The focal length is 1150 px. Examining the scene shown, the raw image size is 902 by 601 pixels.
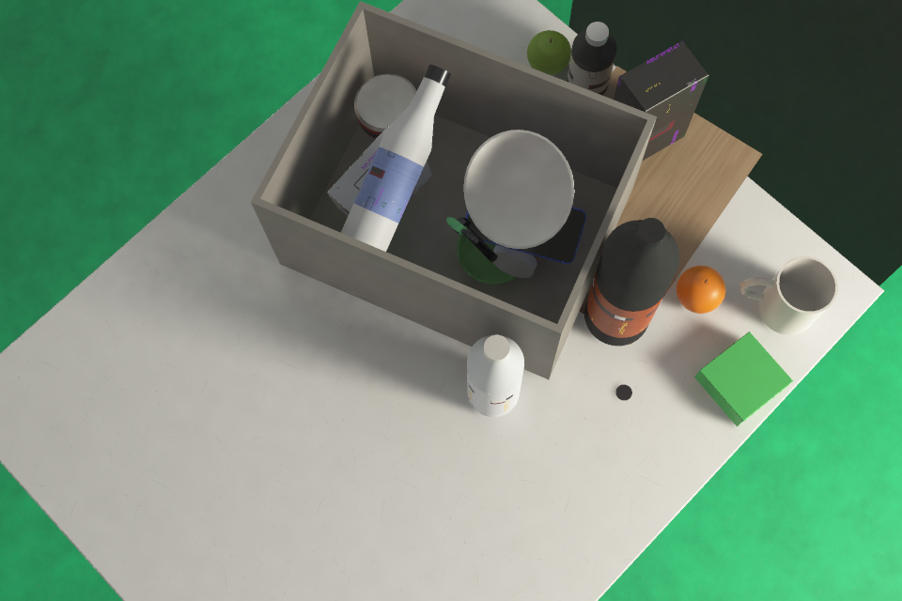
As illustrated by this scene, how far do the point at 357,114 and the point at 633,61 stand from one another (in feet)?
3.100

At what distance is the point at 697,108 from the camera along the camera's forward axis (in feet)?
7.265

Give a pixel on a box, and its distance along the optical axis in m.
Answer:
[743,378], 1.475 m

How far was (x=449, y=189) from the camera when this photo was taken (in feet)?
5.247

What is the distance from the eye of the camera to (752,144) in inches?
84.95

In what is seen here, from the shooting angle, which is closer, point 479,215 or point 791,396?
point 479,215

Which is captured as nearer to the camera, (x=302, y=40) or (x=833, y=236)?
(x=833, y=236)

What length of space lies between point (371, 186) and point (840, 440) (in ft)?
4.161

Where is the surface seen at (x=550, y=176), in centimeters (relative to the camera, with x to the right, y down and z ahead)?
(12.3, -15.4, 142.1)

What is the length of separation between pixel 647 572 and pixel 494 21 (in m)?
1.078

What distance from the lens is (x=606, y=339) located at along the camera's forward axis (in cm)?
151.2

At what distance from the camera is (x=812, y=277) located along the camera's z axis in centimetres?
150.5

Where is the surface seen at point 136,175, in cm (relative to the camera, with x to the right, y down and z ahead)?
(-66.4, -26.5, 241.9)

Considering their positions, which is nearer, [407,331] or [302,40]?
[407,331]

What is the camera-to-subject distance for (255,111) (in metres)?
2.460

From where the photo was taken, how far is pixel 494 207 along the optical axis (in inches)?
57.03

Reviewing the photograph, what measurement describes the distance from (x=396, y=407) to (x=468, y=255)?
0.749 ft

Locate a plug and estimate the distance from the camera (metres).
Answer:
(460,229), 1.415 metres

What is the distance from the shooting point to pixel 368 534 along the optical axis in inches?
57.43
